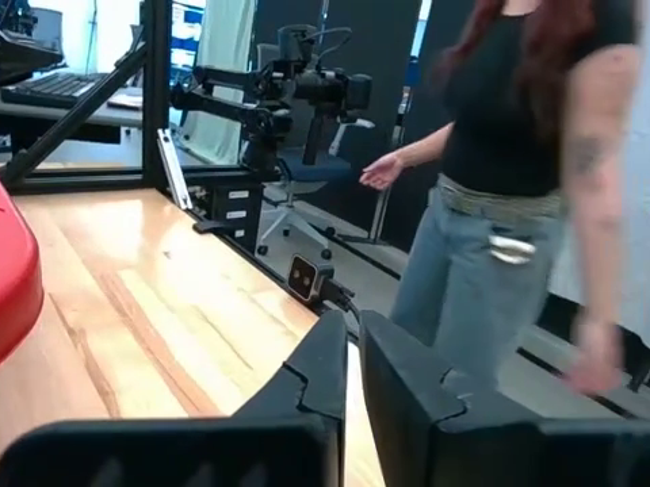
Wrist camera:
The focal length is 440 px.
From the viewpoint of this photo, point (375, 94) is 286.5 centimetres away.
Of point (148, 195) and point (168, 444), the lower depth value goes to point (168, 444).
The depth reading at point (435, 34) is 250.5 centimetres.
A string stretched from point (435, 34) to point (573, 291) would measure 157.0 centimetres.
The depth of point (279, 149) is 94.1 centimetres.
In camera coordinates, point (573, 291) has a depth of 207.9 centimetres.
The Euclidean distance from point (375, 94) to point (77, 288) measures 269.1 centimetres.
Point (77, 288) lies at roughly 44.3 centimetres from the camera.
